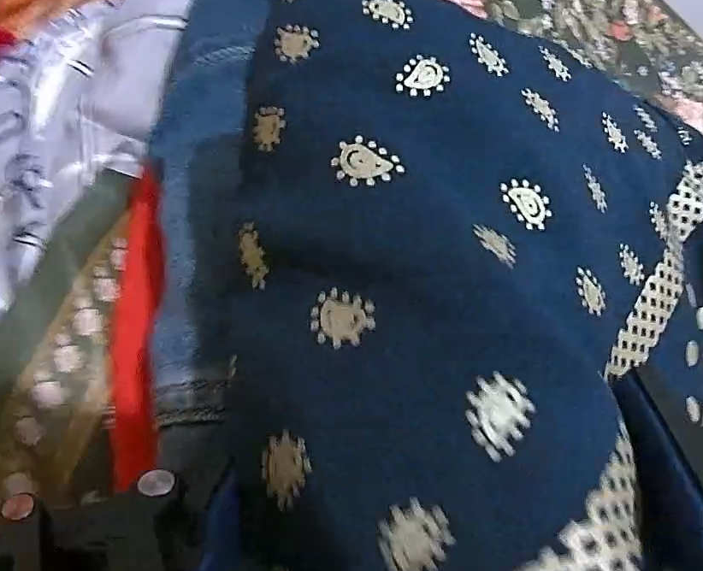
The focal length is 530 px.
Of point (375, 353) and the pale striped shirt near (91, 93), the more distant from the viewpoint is the pale striped shirt near (91, 93).
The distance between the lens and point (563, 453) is 74 mm.
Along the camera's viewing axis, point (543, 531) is 70 mm out.
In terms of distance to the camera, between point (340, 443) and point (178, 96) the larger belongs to point (178, 96).
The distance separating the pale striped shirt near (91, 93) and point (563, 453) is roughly 300 mm.
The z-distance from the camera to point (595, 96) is 129 mm.
